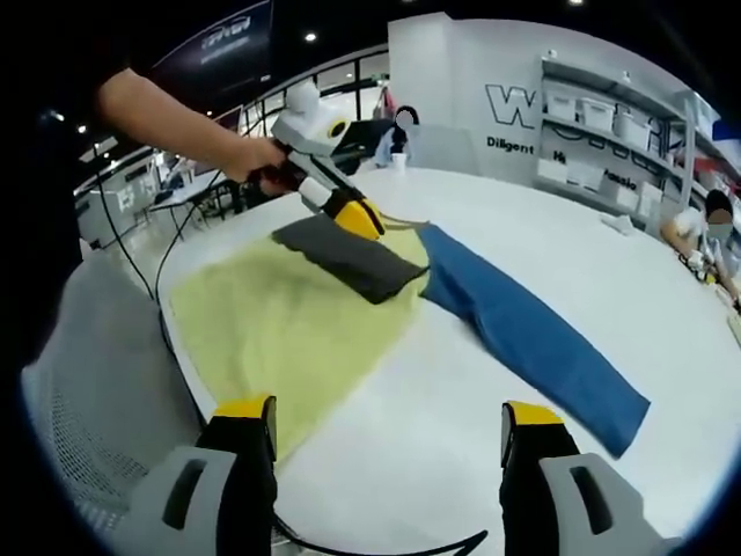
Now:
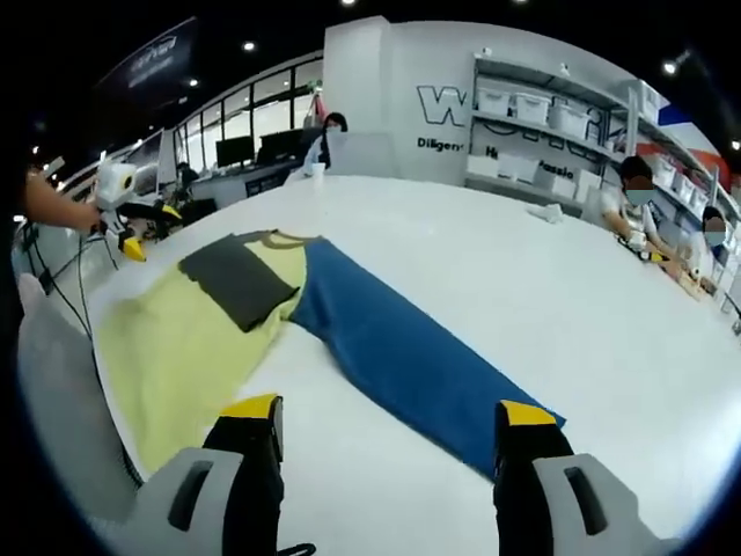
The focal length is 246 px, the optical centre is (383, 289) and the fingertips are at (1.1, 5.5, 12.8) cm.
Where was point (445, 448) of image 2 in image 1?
[576, 420]
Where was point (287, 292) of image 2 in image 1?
[415, 270]
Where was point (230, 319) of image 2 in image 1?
[354, 290]
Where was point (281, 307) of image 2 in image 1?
[414, 284]
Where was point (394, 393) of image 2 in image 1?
[533, 369]
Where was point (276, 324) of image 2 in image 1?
[414, 299]
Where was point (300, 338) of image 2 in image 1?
[436, 314]
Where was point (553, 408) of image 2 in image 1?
[642, 393]
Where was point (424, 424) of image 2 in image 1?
[560, 398]
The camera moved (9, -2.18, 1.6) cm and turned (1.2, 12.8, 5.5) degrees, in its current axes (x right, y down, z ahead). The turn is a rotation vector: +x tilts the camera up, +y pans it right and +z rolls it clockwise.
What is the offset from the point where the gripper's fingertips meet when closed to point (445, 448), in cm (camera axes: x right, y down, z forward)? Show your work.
Match in image 1: (576, 420)
Lens distortion: too large to triangulate
Estimated depth: about 15.0 cm
Right of the camera: about 4.6 cm
Down from the camera: about 11.8 cm
From the fingertips = (right, down, depth) - fingertips = (4.6, 11.8, 15.0) - (1.1, 5.5, 12.8) = (3.5, 6.3, 2.2) cm
Between the fingers? no
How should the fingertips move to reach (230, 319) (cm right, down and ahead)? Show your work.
Match in image 1: (354, 290)
Lens distortion: too large to triangulate
Estimated depth: about 25.8 cm
Right of the camera: about -18.7 cm
Down from the camera: about 3.7 cm
From the fingertips = (right, down, depth) - fingertips = (-18.7, 3.7, 25.8) - (1.1, 5.5, 12.8) = (-19.8, -1.8, 13.0) cm
Between the fingers? no
